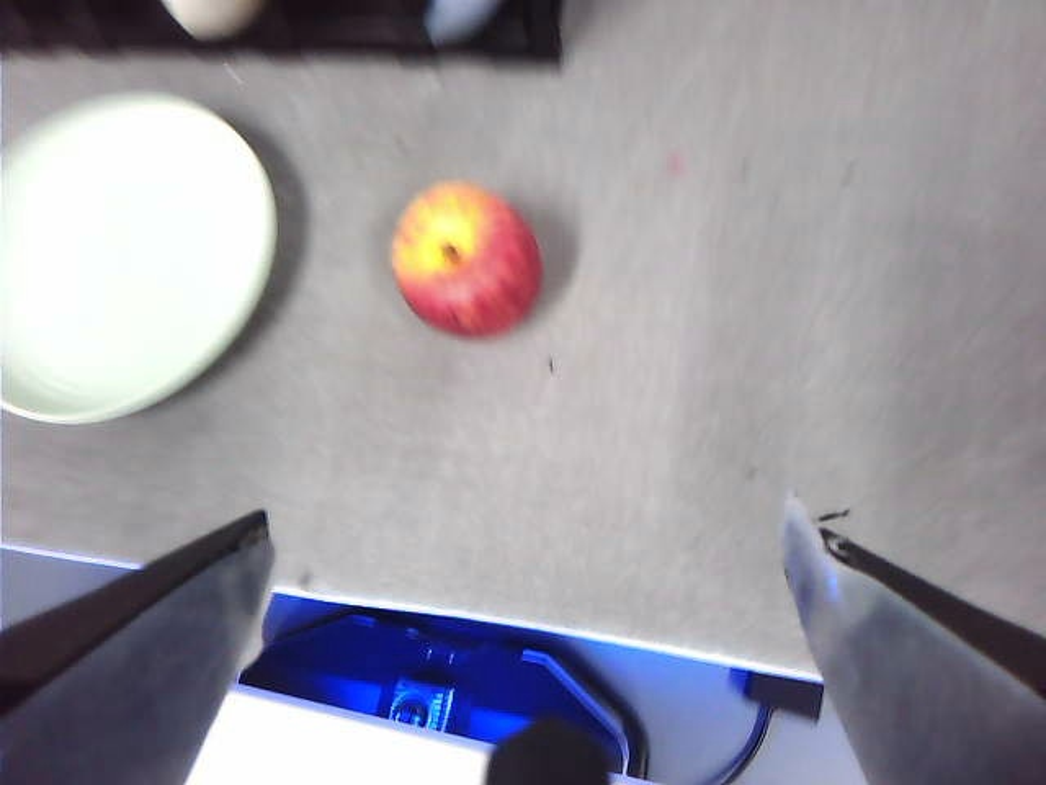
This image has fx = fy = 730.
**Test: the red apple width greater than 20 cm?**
No.

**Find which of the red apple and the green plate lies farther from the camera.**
green plate

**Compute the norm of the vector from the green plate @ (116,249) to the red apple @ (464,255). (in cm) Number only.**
23.8

